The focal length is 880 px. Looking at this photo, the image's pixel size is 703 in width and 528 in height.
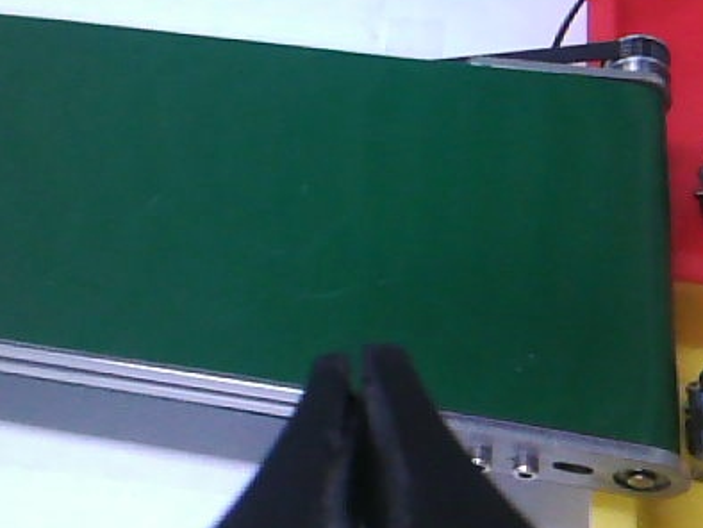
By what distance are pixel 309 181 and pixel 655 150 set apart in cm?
12.6

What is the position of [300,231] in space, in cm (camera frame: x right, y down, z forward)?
(-1.8, -1.1, 30.5)

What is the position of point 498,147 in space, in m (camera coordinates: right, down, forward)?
(0.054, -0.043, 0.321)

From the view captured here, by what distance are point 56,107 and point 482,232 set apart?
173 millimetres

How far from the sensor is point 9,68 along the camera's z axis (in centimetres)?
35.3

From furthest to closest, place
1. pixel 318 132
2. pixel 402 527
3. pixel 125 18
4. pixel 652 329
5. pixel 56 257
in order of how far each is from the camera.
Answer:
pixel 125 18 > pixel 318 132 > pixel 56 257 > pixel 652 329 > pixel 402 527

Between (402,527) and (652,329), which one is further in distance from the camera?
(652,329)

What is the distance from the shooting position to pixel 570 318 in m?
0.28

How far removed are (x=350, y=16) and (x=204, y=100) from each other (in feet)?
0.51

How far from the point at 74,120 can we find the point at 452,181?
14.7 centimetres

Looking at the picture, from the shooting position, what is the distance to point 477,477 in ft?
0.28

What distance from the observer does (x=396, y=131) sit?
12.89 inches

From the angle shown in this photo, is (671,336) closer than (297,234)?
Yes

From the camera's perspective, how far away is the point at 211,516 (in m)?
0.33

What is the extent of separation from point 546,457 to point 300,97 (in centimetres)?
16.1

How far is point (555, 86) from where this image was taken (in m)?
0.34

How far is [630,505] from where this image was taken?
0.942 feet

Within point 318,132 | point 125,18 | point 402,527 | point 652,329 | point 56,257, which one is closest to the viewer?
point 402,527

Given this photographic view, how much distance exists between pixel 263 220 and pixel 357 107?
0.06 meters

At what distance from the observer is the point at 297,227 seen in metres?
0.31

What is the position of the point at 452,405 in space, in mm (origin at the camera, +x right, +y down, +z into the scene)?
(30, 42, 267)

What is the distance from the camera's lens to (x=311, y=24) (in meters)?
0.46
